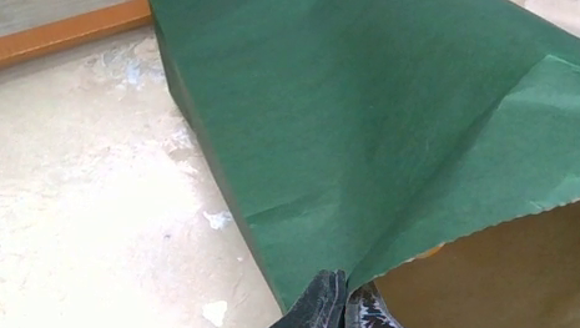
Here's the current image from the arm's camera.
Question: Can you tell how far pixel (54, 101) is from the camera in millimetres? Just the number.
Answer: 447

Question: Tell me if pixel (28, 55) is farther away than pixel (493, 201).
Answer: yes

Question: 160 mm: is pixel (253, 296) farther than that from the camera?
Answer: yes

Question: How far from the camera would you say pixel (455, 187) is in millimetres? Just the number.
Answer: 126

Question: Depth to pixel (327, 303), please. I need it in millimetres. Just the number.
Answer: 113

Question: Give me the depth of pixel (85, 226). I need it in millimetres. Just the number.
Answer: 407

